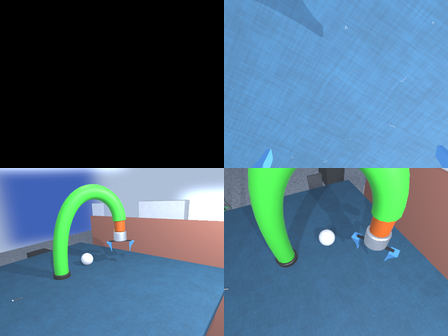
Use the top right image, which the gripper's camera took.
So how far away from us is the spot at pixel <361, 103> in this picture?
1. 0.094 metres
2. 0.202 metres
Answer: 2.
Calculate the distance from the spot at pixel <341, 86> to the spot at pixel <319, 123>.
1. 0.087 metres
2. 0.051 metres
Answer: 2.
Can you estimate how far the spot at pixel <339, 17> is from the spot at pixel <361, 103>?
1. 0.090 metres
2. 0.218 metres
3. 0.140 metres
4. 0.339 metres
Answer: 1.
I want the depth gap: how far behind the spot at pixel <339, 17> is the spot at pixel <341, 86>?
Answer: 0.029 metres
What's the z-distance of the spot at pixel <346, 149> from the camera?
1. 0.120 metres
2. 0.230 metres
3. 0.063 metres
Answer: 2.
